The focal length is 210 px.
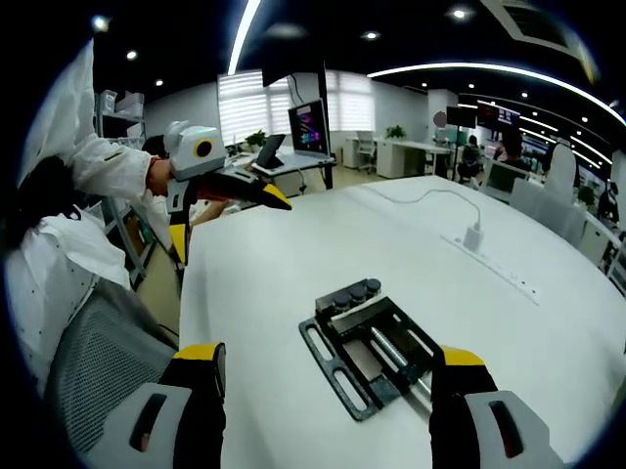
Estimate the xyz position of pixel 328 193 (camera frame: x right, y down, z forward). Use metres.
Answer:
(0.023, -0.192, 0.716)

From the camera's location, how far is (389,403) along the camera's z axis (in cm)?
15.2

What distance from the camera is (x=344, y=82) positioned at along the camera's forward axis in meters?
3.543

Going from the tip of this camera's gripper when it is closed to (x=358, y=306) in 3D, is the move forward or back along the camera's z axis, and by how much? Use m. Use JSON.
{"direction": "forward", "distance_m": 0.108}

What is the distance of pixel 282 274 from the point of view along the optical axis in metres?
0.365

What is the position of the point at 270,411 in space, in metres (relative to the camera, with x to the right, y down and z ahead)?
(-0.054, 0.174, 0.166)

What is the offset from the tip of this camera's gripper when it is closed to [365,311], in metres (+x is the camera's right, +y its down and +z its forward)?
(0.046, 0.011, 0.103)

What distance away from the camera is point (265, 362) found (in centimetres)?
22.1

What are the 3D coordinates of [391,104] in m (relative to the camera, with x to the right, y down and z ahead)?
(1.762, -3.638, 4.103)

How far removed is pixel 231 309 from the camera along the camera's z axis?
0.295 m

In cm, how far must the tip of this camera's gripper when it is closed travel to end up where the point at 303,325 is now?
14.5

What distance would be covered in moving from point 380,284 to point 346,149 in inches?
173.95

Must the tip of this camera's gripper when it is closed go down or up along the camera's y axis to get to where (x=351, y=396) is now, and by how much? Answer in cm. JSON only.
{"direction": "down", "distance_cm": 9.5}

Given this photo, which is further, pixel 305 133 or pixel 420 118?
pixel 420 118

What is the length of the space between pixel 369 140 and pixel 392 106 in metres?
1.847

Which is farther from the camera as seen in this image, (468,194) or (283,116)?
(283,116)

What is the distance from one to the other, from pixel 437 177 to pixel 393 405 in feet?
3.633

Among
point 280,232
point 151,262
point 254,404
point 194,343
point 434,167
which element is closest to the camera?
point 254,404

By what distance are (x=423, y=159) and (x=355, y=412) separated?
13.905ft

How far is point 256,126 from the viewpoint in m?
3.571

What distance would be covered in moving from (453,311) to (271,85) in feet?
15.374

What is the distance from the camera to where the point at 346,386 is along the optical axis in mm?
190

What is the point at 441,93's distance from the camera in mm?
3178

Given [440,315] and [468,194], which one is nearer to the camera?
[440,315]

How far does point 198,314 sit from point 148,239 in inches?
106.10

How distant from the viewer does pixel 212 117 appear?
10.108 ft

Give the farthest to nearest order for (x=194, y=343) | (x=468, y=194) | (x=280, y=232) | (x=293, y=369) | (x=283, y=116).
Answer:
(x=283, y=116) → (x=468, y=194) → (x=280, y=232) → (x=194, y=343) → (x=293, y=369)
